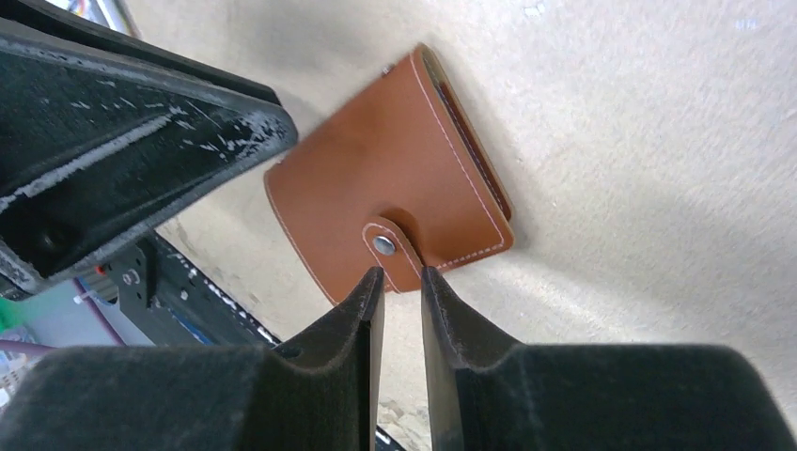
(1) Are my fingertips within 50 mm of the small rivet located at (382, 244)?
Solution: yes
